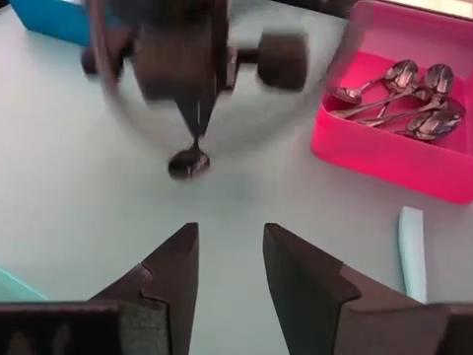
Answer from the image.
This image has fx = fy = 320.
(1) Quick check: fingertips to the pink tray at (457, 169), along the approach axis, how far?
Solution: 17.8 centimetres
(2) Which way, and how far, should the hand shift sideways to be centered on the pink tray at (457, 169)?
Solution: 22.1 centimetres right
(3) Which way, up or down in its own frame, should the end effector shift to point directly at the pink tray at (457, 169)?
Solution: down
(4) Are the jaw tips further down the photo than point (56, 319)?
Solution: no
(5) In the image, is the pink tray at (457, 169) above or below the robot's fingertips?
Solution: above
